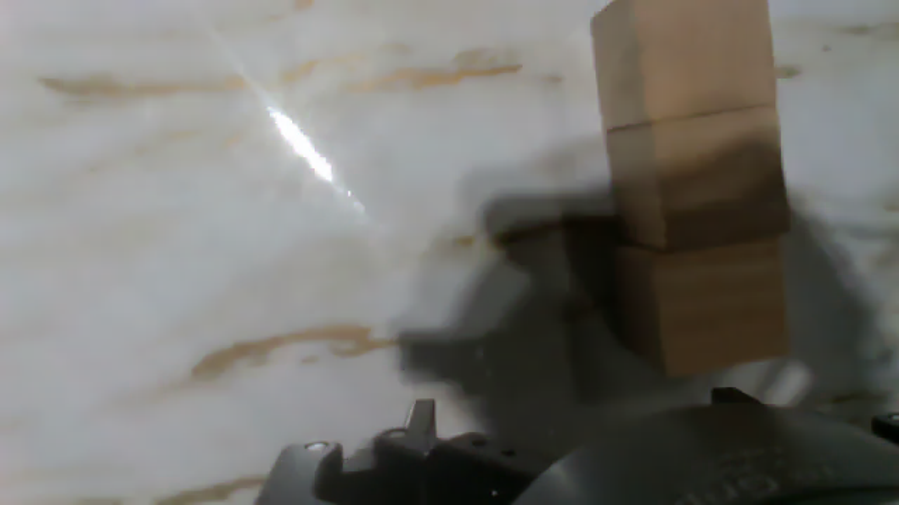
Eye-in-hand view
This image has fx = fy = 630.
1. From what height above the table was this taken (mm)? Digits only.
315
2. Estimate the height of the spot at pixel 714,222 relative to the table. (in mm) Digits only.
52
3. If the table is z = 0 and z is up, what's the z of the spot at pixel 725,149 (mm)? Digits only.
53
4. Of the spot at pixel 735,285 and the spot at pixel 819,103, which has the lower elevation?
spot at pixel 819,103
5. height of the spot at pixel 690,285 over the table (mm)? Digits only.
51
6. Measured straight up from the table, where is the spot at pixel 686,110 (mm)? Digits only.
54
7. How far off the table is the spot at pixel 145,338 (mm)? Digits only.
0
